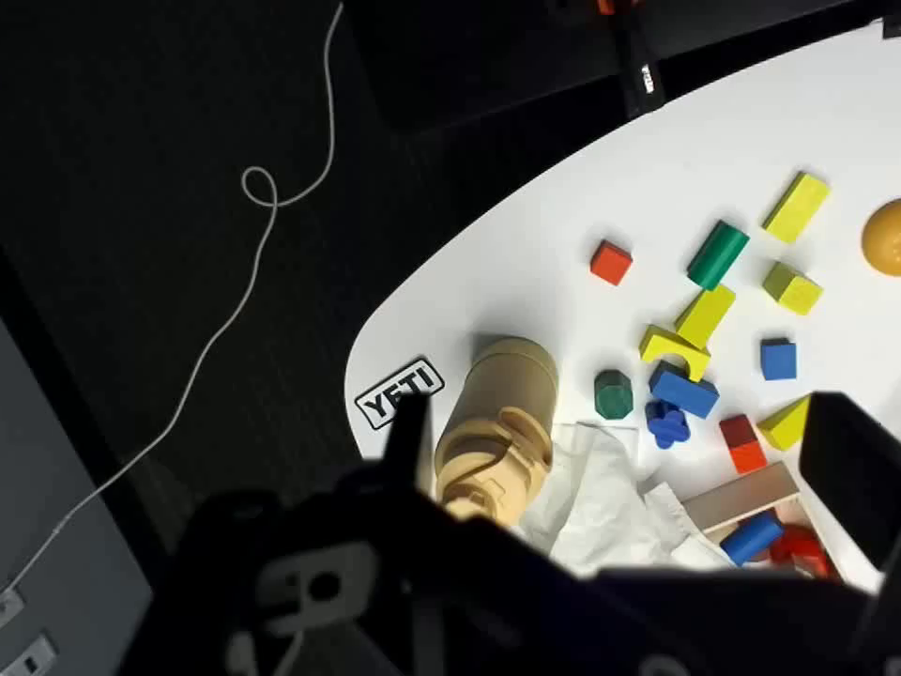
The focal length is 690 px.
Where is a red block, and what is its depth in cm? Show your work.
Position in the image: (749, 461)
Endpoints: (732, 417), (753, 471)
Size in pixels = √((753 - 732)² + (471 - 417)²) = 58 px
Actual size ≈ 5.5 cm
Depth = focal length × actual size / size in pixels = 690 × 5.5 / 58 = 65.4 cm
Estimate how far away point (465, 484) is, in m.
0.49
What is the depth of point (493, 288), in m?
0.69
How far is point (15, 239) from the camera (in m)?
1.61
